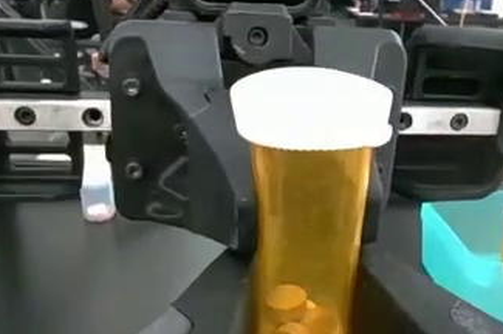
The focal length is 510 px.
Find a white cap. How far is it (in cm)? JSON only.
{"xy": [305, 107], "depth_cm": 7.5}
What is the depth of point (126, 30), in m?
0.14
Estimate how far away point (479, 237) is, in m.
0.47
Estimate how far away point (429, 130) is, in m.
0.17
